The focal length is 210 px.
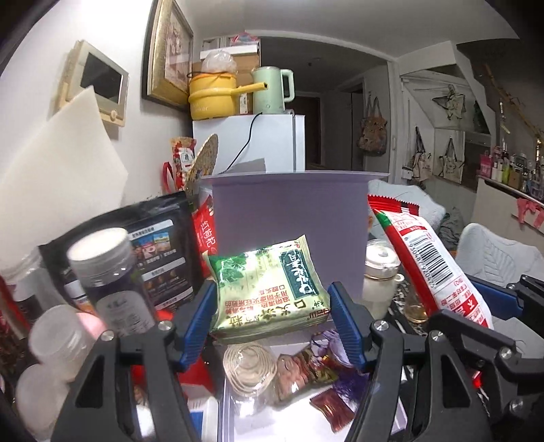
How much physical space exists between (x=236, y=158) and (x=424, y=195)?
0.78m

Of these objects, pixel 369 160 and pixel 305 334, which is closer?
pixel 305 334

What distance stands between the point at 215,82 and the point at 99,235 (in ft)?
2.78

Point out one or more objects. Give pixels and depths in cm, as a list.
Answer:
- open lilac box [289, 231]: 28.4 cm
- green snack packet [269, 289]: 11.2 cm
- black pouch [160, 252]: 24.6 cm
- purple pouch [347, 377]: 23.6 cm

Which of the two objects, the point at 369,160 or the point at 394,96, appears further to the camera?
the point at 369,160

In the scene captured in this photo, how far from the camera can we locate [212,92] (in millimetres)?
712

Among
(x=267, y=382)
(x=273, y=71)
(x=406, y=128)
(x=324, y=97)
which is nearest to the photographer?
(x=267, y=382)

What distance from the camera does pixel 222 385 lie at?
0.786ft

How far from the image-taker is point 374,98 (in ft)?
5.83

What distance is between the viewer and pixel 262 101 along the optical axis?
0.82m

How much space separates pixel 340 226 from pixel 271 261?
19.2 centimetres

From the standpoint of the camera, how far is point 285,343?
33.0 centimetres

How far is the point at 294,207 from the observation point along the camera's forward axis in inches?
10.93

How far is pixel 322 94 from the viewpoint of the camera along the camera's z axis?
10.496ft

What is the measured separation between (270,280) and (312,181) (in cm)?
18.9

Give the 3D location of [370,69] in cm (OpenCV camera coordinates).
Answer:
(111.4, -179.0, 161.5)

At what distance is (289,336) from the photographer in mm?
324

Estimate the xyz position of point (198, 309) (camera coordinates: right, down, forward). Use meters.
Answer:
(-0.033, 0.037, 0.087)
